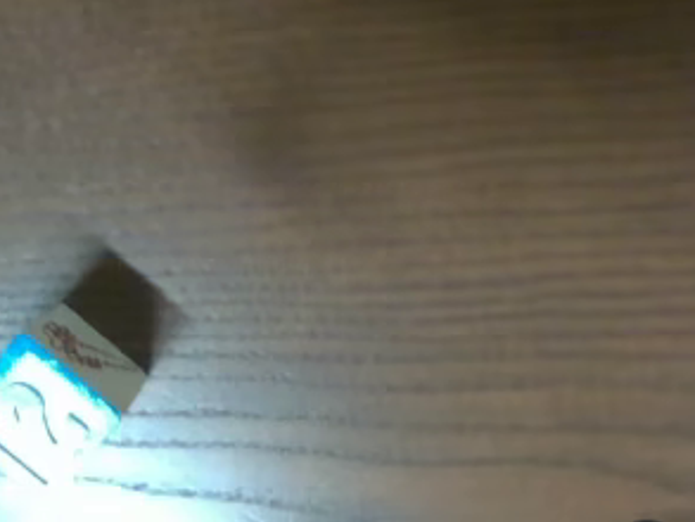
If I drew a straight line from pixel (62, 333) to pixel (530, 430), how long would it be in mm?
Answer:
116 millimeters.
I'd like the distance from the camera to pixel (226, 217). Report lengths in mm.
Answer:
184 millimeters.
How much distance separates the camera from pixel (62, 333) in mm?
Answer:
169 millimeters.
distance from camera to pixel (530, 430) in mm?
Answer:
198 millimeters.
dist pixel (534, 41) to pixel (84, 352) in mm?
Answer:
124 millimeters.
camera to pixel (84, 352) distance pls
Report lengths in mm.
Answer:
170 millimeters.
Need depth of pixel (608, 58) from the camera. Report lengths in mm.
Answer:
185 millimeters.
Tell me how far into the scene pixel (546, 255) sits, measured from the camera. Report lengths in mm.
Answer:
191 millimeters.
